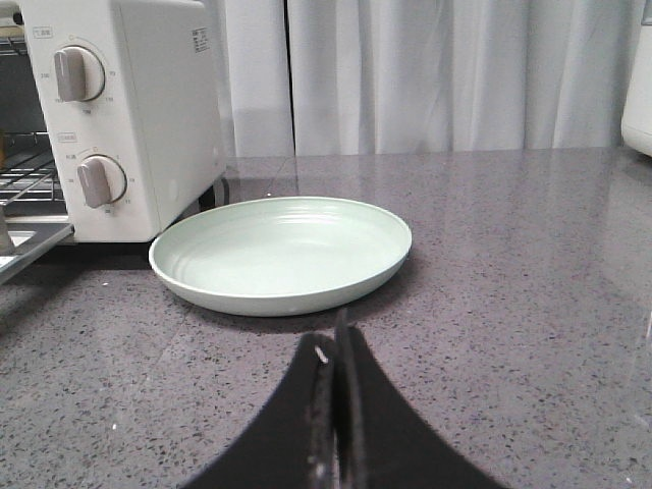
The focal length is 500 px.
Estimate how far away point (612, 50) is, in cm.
68.1
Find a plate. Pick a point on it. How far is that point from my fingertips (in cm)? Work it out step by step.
Where the fingertips would meet: pixel (335, 370), depth ≈ 11.7 cm
Plate: pixel (281, 250), depth ≈ 41.9 cm
Forward = object depth − fingertip depth = 41.9 − 11.7 = 30.2 cm
Right of the fingertips ≈ -3.8 cm
Down from the fingertips ≈ -1.7 cm
Straight-line distance = √(forward² + right² + down²) = √(30.2² + (-3.8)² + (-1.7)²) = 30.5 cm
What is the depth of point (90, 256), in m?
0.431
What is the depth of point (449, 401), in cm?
24.7
